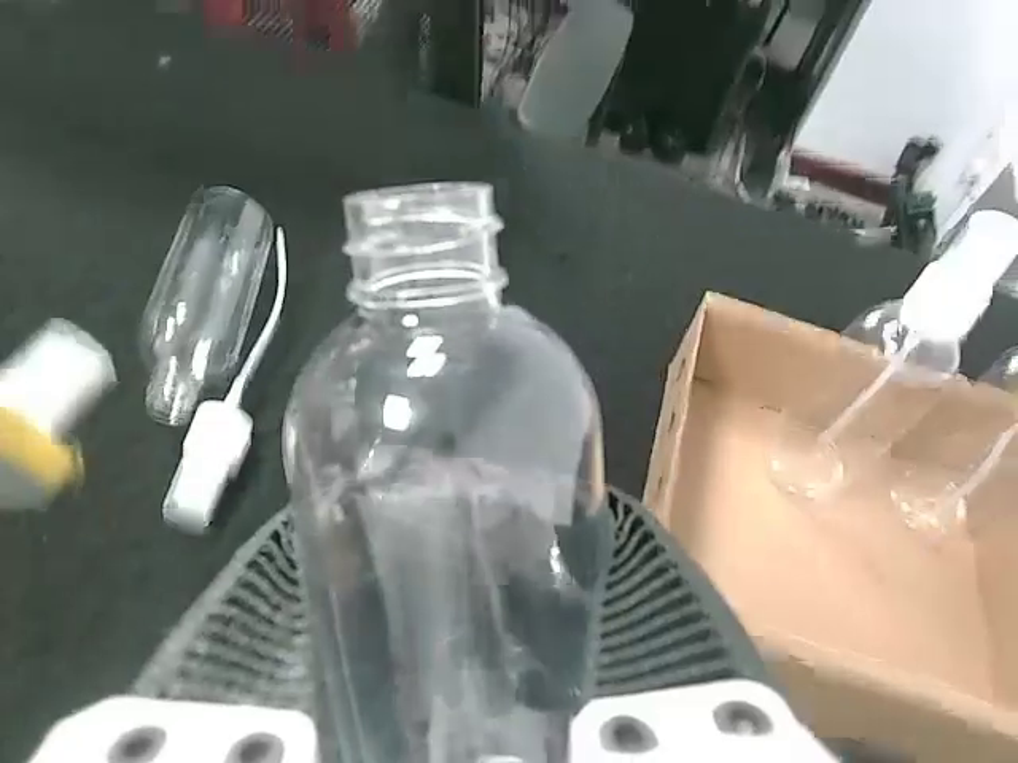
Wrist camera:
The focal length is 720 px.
- What's the as-the-crow-flies distance from the brown cardboard box at <885, 623> to the bottle at <196, 318>? A rough figure will do.
- Roughly 32 centimetres in a straight line.
- narrower than 7.4 centimetres, the bottle at <196, 318>? Reply YES or NO.
- YES.
- what depth is the bottle at <196, 318> at
A rough figure will do.
- The depth is 32 centimetres.
